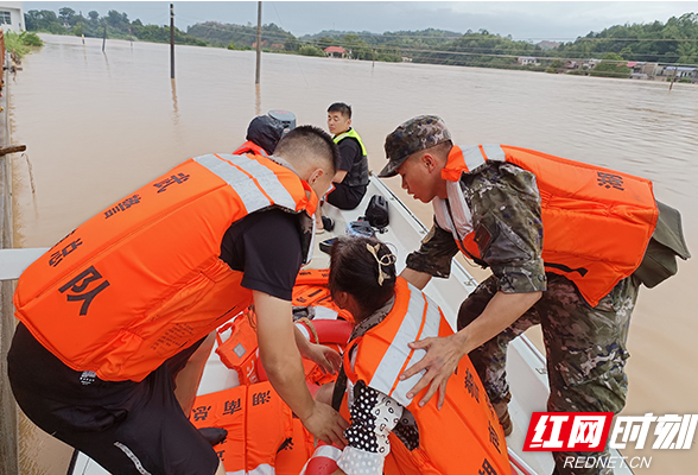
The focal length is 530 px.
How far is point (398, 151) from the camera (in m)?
1.46
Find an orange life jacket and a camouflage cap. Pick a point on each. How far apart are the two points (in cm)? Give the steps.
Orange life jacket: at (152, 266), depth ~ 106.6 cm
Camouflage cap: at (412, 140), depth ~ 143.5 cm
Gap across the image ~ 65.4 cm
Depth gap = 143.5 - 106.6 = 36.9 cm
Distance = sqrt(gap across the image**2 + depth gap**2) = sqrt(65.4**2 + 36.9**2) = 75.1 cm
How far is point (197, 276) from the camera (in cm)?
110.2
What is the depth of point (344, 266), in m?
1.29
